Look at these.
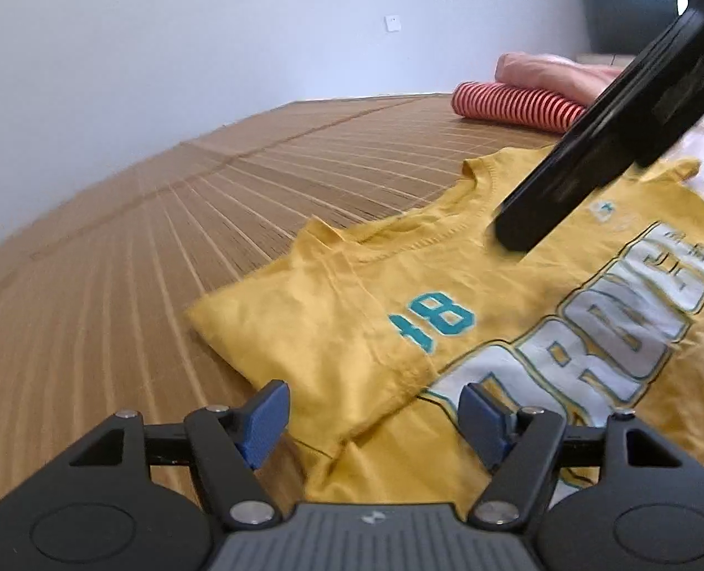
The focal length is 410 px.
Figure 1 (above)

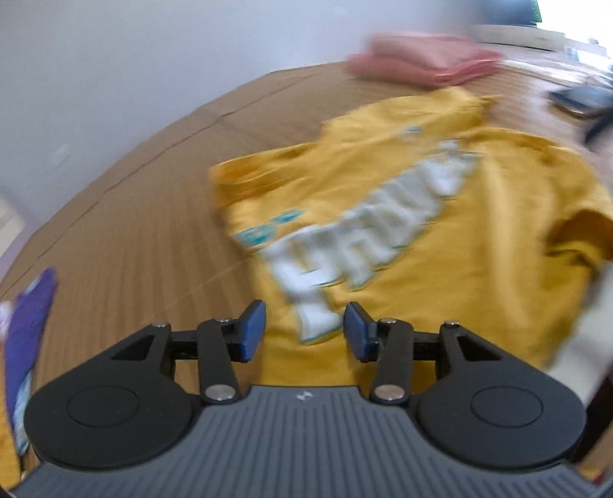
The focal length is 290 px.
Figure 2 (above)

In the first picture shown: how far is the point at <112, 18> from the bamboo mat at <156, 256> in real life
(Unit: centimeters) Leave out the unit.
143

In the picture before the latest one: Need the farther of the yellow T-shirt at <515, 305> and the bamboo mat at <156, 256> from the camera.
bamboo mat

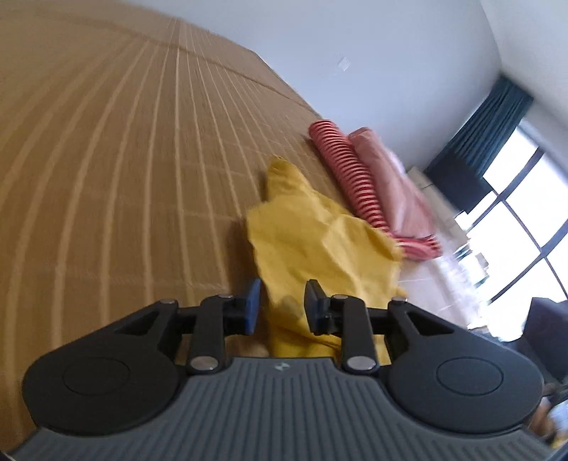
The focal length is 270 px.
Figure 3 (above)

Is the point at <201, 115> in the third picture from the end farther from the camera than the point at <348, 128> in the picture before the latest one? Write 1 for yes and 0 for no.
1

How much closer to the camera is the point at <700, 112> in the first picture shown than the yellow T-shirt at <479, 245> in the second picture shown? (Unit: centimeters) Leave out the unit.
6

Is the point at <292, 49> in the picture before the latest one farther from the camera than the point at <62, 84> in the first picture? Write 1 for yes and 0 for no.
1

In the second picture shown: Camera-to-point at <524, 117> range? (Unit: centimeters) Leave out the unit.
25

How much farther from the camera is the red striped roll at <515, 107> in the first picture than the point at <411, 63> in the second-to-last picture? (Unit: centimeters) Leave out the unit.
7

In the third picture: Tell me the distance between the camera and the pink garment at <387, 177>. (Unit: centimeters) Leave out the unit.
37

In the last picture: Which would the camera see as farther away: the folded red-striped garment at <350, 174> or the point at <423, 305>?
folded red-striped garment at <350, 174>

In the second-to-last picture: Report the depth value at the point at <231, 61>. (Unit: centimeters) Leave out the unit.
143

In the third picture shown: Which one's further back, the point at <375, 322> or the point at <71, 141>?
point at <71, 141>

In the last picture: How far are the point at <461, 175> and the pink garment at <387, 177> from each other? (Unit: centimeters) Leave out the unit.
299

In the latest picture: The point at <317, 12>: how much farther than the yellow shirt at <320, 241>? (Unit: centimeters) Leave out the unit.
107

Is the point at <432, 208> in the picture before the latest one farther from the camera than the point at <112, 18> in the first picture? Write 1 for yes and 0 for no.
0

